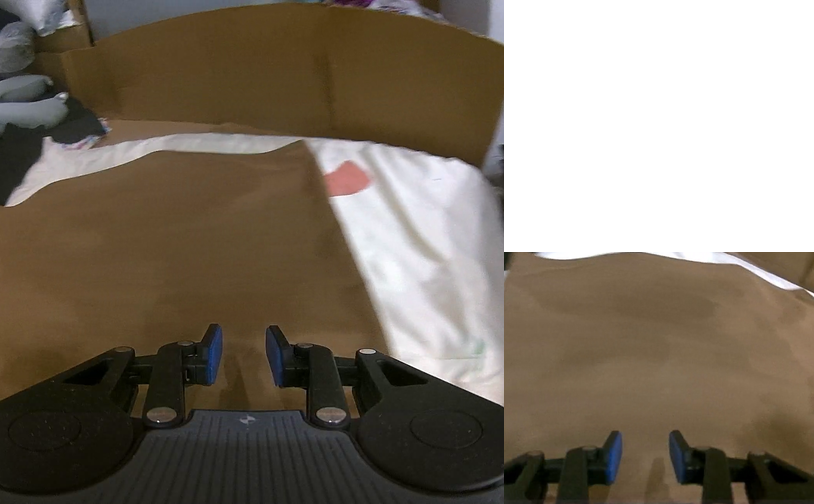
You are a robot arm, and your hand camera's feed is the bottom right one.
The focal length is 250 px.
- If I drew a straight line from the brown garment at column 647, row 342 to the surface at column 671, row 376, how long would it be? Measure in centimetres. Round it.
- Roughly 4cm.
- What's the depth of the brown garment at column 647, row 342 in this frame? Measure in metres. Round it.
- Roughly 0.26m.
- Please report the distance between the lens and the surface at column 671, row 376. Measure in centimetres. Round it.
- Roughly 24cm.
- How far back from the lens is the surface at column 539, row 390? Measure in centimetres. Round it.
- Roughly 20cm.
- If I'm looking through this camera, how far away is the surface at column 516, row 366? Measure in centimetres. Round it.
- Roughly 20cm.
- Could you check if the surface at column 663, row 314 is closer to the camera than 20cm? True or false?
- False.
